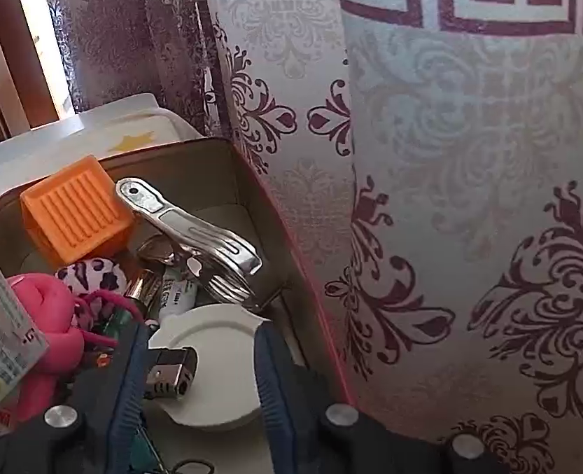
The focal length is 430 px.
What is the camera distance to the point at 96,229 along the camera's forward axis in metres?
0.227

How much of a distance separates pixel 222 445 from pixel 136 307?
8.5 cm

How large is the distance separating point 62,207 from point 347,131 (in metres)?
0.185

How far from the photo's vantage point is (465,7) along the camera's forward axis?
0.077m

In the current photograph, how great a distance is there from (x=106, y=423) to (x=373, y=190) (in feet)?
0.311

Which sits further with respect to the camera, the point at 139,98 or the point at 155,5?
the point at 139,98

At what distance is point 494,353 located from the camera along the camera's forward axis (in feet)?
0.577

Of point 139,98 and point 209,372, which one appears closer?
point 209,372

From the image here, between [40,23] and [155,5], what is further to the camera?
[40,23]

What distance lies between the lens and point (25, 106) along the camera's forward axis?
2187 mm

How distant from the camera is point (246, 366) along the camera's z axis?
175mm

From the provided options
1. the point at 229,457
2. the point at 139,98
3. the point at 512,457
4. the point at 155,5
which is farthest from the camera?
the point at 139,98

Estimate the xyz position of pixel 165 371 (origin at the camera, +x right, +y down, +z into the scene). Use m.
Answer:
(-0.047, 0.052, 0.154)

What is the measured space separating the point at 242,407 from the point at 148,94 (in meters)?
0.556

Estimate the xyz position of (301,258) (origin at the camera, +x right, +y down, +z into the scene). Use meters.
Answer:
(0.004, 0.008, 0.175)

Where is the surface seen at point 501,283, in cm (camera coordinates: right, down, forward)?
(7.6, 1.6, 14.1)

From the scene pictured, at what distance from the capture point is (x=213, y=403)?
15.8cm

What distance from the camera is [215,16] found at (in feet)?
0.860

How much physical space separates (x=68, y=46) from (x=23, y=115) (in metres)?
1.252

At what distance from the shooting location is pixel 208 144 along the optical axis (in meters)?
0.284

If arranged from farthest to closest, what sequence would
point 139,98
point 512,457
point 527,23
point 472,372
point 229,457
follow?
point 139,98 > point 512,457 > point 472,372 > point 229,457 > point 527,23

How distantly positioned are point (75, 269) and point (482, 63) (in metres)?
0.211

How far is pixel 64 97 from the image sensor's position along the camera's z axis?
258.0cm
